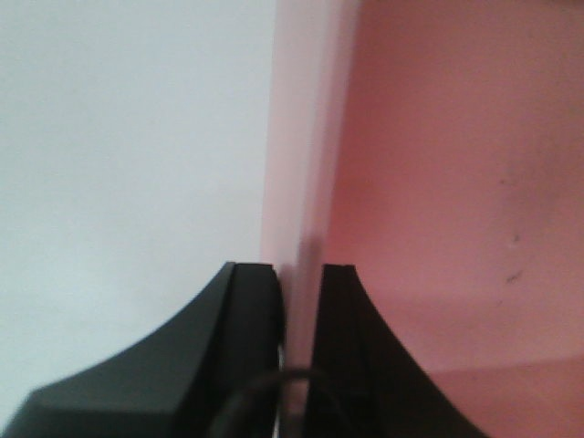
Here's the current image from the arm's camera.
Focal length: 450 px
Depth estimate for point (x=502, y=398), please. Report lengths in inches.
8.5 in
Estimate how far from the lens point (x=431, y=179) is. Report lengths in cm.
18.8 cm
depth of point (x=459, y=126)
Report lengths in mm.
180 mm
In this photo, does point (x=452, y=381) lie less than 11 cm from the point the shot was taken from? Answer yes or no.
no
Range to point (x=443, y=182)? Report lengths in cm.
18.7 cm
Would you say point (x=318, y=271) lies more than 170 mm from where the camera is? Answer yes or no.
no
